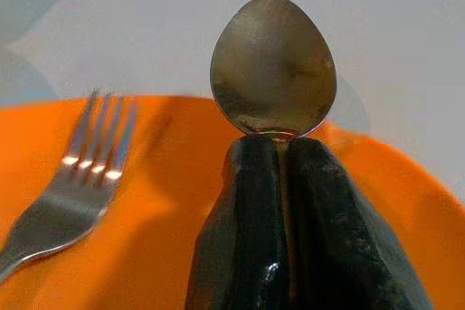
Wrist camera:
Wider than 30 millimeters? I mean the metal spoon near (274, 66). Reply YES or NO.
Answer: YES
